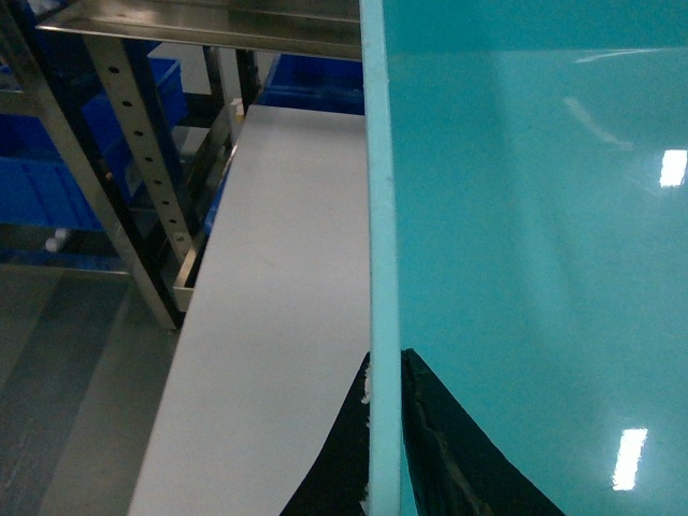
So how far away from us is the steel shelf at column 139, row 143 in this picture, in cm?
approx. 66.6cm
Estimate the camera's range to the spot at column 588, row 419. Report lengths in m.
approx. 0.148m
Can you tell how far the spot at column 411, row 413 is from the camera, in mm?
approx. 84mm
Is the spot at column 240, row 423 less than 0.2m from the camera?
no
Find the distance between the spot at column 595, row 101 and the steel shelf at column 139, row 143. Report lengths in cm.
approx. 65.8cm
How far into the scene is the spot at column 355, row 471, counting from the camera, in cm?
approx. 6.5cm
